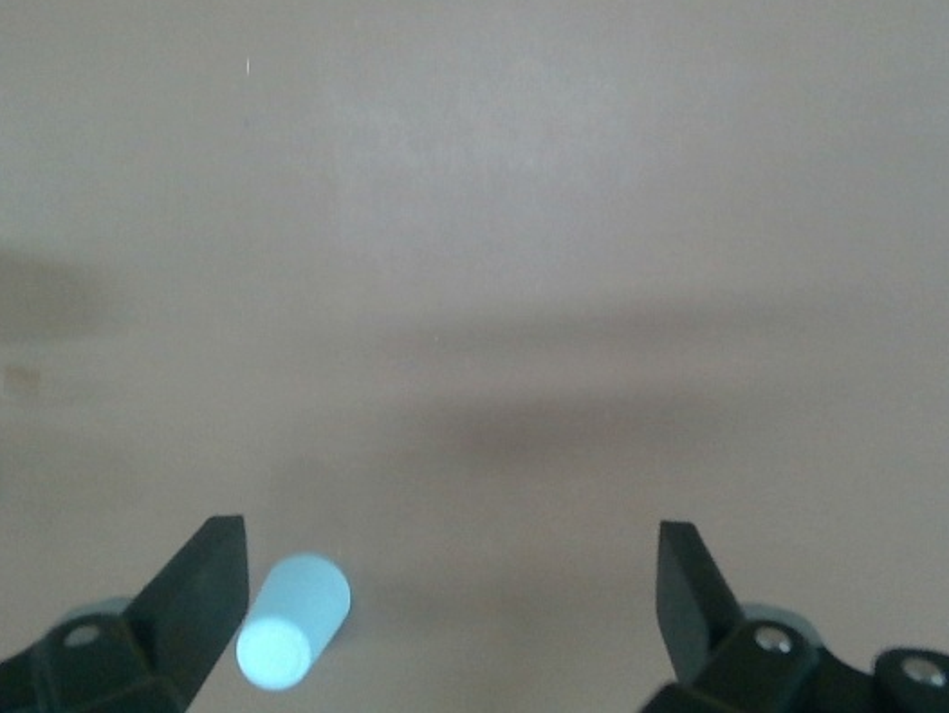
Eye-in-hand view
Question: left/right distance from the fingertips to the light blue cup at column 298, row 612
(in inches)
Answer: left: 5.7

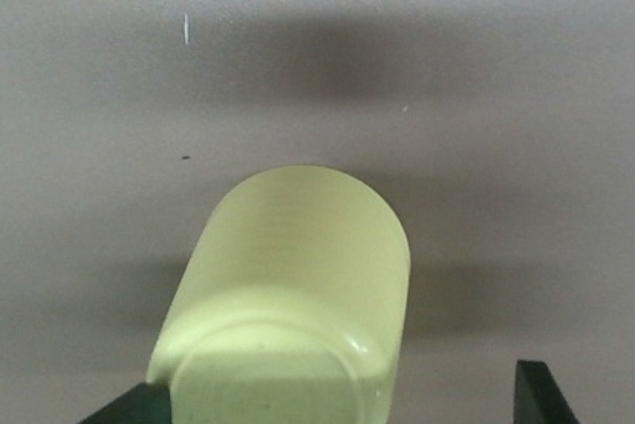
Question: left/right distance from the fingertips to the yellow cup at column 276, row 355
(in inches)
Answer: left: 0.6

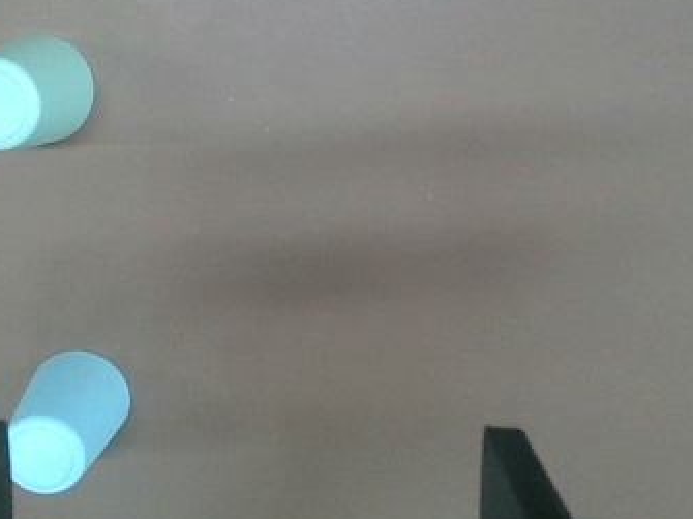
Question: left/right distance from the fingertips to the light blue cup at column 23, row 94
(in inches)
Answer: left: 6.0

